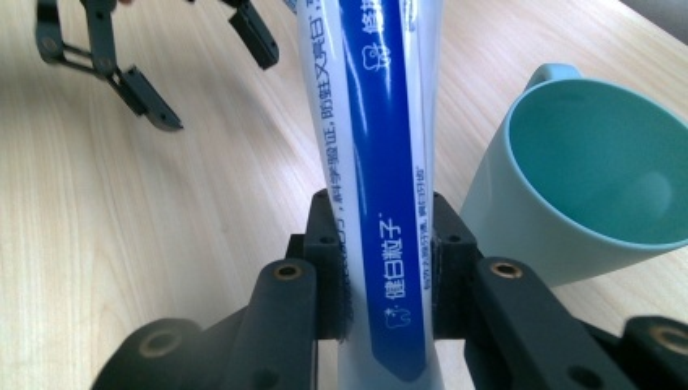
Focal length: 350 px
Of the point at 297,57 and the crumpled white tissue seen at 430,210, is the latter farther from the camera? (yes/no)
There isn't a crumpled white tissue in this view.
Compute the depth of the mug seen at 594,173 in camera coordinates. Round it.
About 20 cm from the camera.
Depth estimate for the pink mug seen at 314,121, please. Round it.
I don't see a pink mug.
